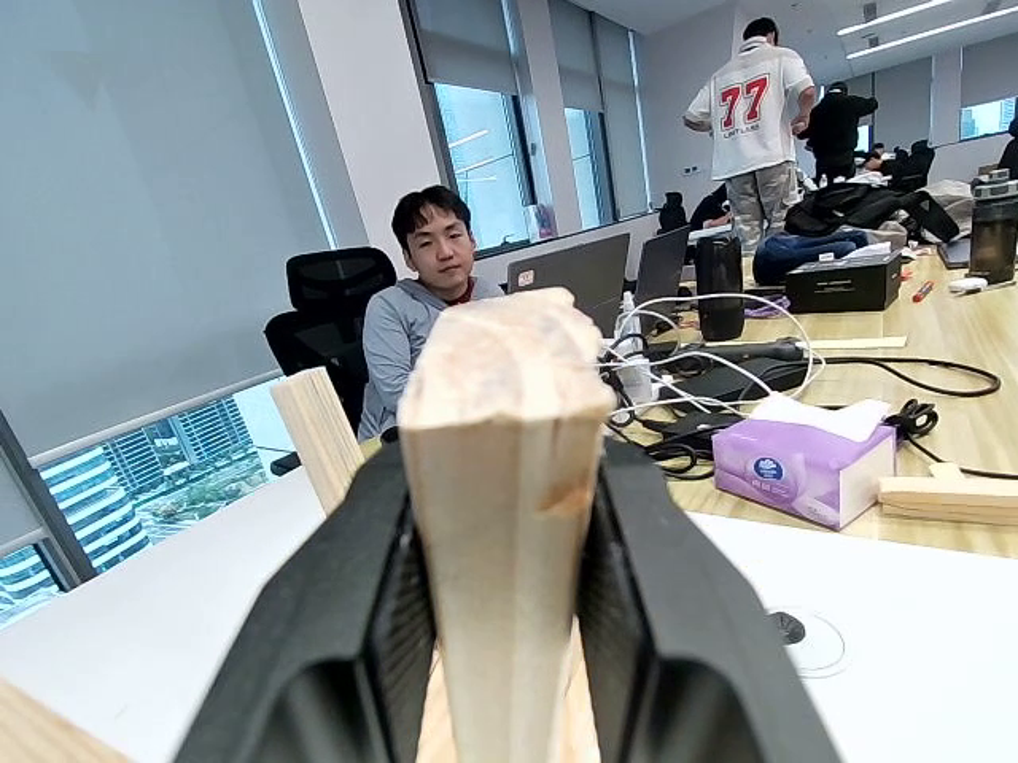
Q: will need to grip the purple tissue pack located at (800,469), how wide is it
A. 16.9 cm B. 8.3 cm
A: B
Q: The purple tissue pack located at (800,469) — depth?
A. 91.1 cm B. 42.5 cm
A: B
